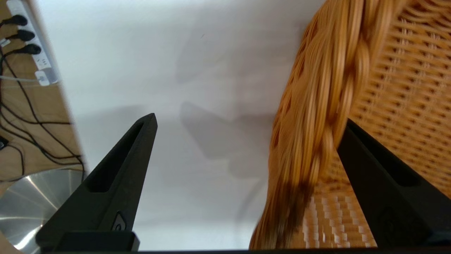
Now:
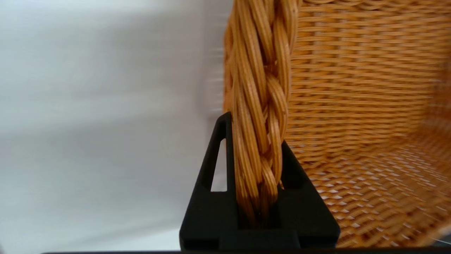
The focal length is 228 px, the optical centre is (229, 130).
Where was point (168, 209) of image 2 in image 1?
[245, 200]
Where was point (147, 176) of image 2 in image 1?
[230, 165]
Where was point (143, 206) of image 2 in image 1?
[222, 195]
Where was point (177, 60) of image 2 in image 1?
[273, 49]
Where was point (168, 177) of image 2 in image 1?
[249, 168]
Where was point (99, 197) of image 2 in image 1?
[185, 181]
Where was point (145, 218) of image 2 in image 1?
[223, 206]
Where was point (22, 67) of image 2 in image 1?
[136, 55]
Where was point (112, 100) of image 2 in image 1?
[207, 88]
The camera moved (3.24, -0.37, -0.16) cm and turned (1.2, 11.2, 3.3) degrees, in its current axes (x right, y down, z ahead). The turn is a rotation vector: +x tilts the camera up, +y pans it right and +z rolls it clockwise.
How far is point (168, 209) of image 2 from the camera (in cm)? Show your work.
Match in image 1: (245, 200)
Lens distortion: small
Corrected for the turn = (245, 200) rotated by (-1.2, -11.2, -3.3) degrees = (204, 206)
Shift in x = 204 - 168 = 36 px
Pixels from centre = 204 - 229 = -25 px
Depth = (focal length · move right - pixels from centre · move ahead) / shift = (228 · 3.24 - (-25) · (-0.16)) / 36 = (738.72 - 4) / 36 = 734.72 / 36 = 20.4 cm
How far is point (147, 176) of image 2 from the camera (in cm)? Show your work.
Match in image 1: (230, 165)
Lens distortion: small
Corrected for the turn = (230, 165) rotated by (-1.2, -11.2, -3.3) degrees = (187, 172)
Shift in x = 187 - 147 = 40 px
Pixels from centre = 187 - 229 = -42 px
Depth = (focal length · move right - pixels from centre · move ahead) / shift = (228 · 3.24 - (-42) · (-0.16)) / 40 = (738.72 - 6.72) / 40 = 732 / 40 = 18.3 cm
